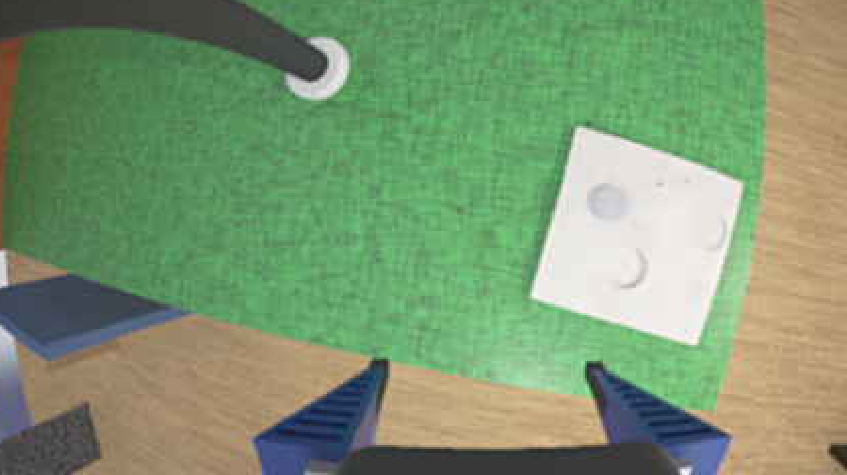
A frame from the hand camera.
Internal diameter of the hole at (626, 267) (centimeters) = 5.3
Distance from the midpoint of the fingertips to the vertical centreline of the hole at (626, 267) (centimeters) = 12.3
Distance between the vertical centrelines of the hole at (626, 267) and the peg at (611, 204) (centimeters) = 7.6
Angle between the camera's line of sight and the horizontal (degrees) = 74
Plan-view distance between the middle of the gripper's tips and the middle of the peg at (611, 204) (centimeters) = 12.9
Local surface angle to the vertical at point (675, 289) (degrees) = 90
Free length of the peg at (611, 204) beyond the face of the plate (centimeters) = 0.7
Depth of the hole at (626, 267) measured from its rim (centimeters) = 0.7
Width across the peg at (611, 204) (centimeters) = 4.1
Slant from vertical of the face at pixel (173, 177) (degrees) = 90
